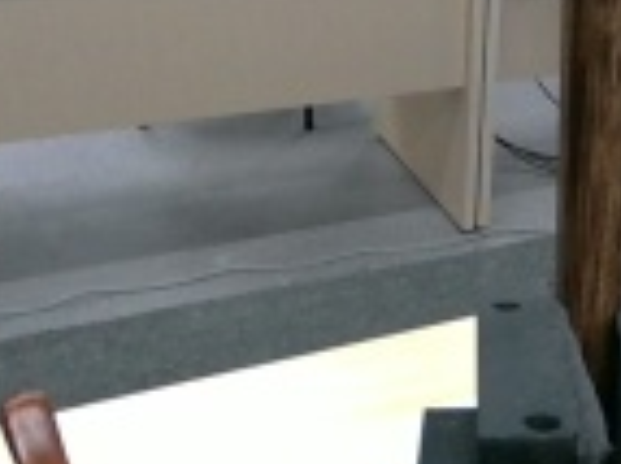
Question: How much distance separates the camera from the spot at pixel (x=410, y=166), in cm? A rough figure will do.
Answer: 224 centimetres

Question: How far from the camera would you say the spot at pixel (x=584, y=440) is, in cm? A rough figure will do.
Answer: 7 centimetres

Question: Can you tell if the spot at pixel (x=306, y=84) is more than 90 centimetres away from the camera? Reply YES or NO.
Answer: YES

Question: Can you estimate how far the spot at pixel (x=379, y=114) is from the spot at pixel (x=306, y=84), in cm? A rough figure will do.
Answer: 69 centimetres

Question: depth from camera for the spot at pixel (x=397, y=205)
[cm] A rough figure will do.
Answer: 211 centimetres

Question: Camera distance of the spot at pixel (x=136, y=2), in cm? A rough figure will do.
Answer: 159 centimetres

